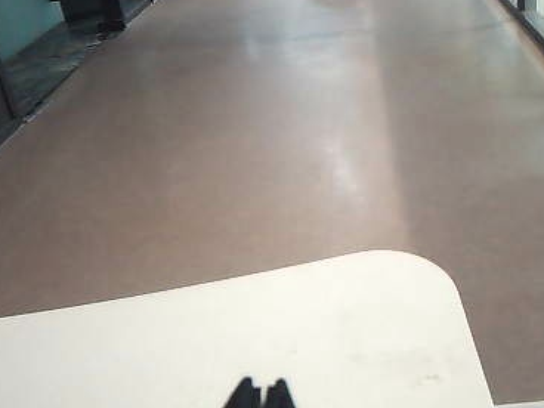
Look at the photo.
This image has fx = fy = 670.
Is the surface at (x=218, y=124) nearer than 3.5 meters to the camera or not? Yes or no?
yes
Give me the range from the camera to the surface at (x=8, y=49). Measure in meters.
2.965
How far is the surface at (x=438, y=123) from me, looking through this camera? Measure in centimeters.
233.8
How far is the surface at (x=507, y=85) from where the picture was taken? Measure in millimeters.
2543
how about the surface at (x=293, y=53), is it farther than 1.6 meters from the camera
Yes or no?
yes
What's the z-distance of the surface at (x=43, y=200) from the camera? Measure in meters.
2.304
